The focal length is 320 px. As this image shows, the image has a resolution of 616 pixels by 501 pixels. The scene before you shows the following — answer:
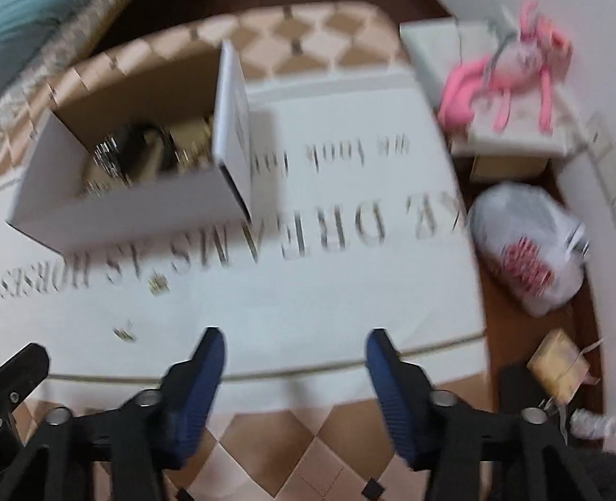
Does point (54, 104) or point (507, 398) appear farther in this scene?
point (507, 398)

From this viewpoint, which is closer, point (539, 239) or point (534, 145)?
point (539, 239)

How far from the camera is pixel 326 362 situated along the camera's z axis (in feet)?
0.60

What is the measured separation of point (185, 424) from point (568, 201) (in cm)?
85.2

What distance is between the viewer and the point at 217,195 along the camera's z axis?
0.599ft

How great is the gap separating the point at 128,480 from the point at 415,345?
0.568 feet

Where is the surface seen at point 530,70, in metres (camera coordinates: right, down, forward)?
(0.499, -0.397, 0.504)

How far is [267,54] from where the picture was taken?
29.1 cm

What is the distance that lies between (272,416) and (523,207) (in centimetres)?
62.7

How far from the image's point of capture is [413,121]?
0.24 m

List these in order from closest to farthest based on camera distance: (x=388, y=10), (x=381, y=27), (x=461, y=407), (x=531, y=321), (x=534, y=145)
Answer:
(x=461, y=407) < (x=381, y=27) < (x=534, y=145) < (x=531, y=321) < (x=388, y=10)

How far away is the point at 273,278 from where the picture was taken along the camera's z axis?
206 mm

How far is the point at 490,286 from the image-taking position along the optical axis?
637 mm

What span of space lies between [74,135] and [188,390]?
0.29 m

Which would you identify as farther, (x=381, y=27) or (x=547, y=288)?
(x=547, y=288)

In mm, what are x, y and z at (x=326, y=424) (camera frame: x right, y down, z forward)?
(12, 103, 171)

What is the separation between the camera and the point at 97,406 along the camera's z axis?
0.18 metres

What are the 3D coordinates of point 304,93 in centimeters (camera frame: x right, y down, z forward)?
(-0.2, -14.0, 26.4)

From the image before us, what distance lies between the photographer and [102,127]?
24.2 cm

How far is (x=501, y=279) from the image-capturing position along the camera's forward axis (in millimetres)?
570

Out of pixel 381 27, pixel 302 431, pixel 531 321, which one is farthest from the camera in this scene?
pixel 531 321

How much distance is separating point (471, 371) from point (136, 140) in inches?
12.13

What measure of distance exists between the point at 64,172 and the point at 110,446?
0.27 m
